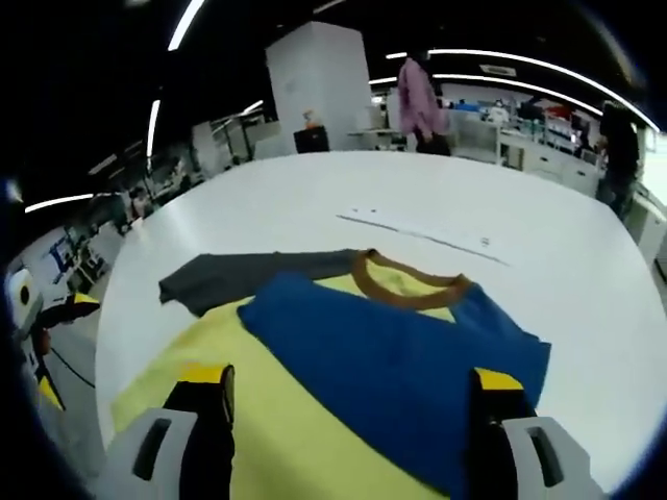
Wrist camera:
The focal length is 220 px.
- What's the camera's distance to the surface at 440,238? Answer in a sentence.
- The distance from the camera to the surface at 440,238 is 28.6 cm.
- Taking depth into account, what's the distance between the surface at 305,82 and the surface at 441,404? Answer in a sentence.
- The direct distance between the surface at 305,82 and the surface at 441,404 works out to 319.6 cm.
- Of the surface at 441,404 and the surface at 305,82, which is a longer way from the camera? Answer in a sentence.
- As for the surface at 441,404 and the surface at 305,82, the farther away is the surface at 305,82.
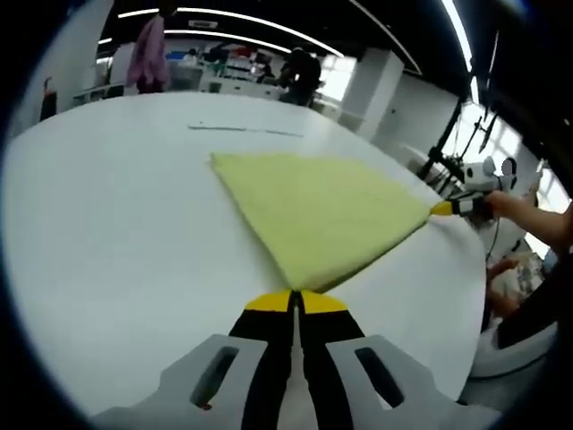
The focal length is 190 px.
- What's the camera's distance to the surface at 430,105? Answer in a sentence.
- The distance from the camera to the surface at 430,105 is 308.0 cm.
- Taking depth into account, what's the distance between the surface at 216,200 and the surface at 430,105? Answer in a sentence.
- The direct distance between the surface at 216,200 and the surface at 430,105 works out to 502.5 cm.
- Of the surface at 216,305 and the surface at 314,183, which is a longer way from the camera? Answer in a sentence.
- As for the surface at 216,305 and the surface at 314,183, the farther away is the surface at 314,183.
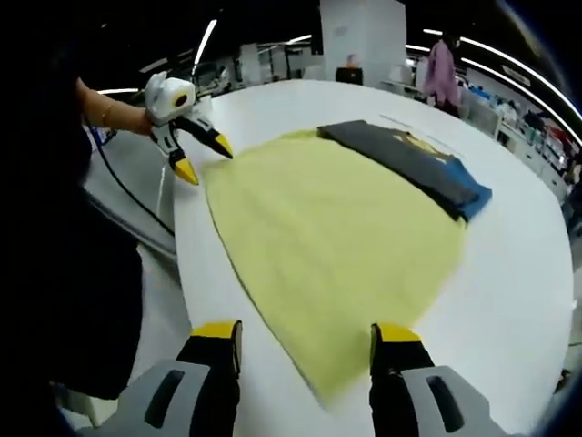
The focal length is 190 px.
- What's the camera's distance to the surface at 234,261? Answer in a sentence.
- The distance from the camera to the surface at 234,261 is 17.1 cm.
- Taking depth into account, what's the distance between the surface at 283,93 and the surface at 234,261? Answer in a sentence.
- The direct distance between the surface at 283,93 and the surface at 234,261 works out to 100.1 cm.
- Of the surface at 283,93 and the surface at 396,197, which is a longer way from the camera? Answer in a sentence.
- As for the surface at 283,93 and the surface at 396,197, the farther away is the surface at 283,93.
